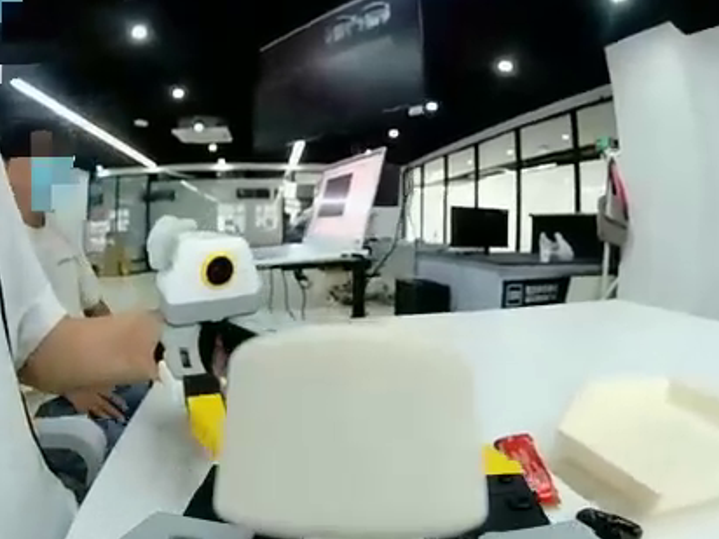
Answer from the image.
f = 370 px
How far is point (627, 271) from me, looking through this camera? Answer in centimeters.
230.2
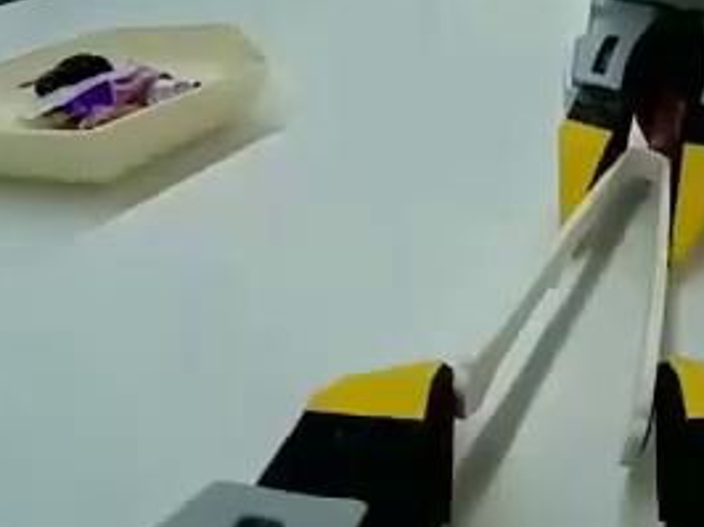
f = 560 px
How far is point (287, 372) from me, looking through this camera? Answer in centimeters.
15.8
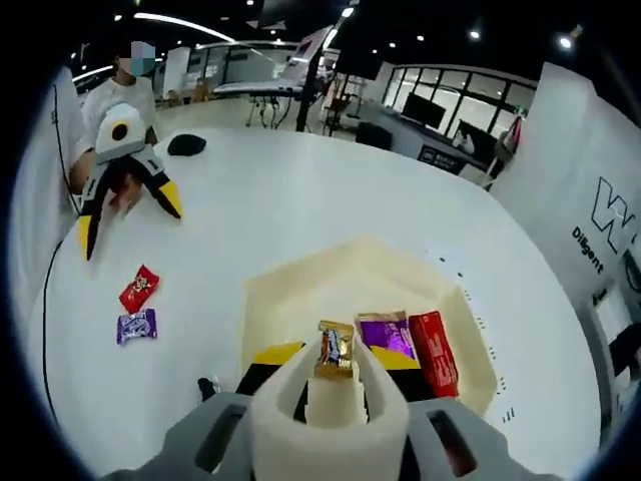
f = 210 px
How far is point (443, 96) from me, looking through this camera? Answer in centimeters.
325.7
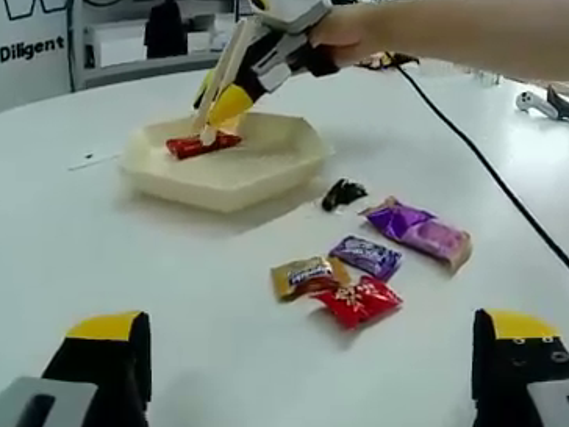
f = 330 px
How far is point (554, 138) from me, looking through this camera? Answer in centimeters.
49.8
